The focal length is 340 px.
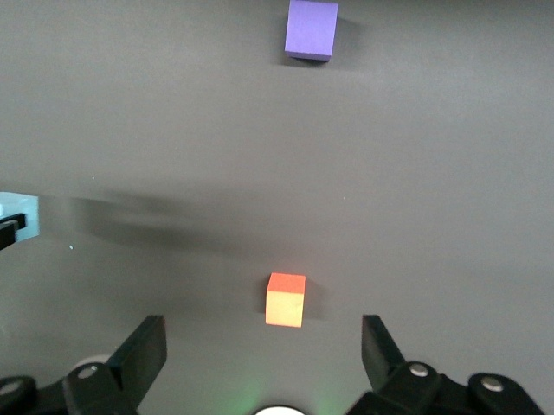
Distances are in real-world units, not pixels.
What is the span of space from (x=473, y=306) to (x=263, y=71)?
52.4 centimetres

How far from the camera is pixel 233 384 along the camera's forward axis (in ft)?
2.229

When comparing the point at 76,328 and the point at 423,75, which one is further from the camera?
the point at 76,328

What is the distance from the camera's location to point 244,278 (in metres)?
0.604

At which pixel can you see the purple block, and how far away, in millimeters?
[310, 28], 421 millimeters

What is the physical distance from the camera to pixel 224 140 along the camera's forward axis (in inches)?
21.01

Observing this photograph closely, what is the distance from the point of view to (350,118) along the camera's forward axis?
19.84 inches

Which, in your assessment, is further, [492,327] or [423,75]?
[492,327]

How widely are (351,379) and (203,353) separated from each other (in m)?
0.293

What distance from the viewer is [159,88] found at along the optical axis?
52.0 centimetres

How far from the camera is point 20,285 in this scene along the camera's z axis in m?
0.663

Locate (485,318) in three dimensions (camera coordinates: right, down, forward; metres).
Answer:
(0.358, 0.191, 0.578)

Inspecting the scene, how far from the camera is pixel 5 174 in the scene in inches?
23.36

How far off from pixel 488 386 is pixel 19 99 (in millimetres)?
708

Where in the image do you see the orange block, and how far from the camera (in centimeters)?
[286, 300], 54.0 centimeters

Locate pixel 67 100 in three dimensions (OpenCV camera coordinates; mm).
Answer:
(-345, -177, 542)

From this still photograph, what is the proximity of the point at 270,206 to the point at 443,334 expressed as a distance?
386mm

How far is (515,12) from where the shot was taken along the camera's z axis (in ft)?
1.451
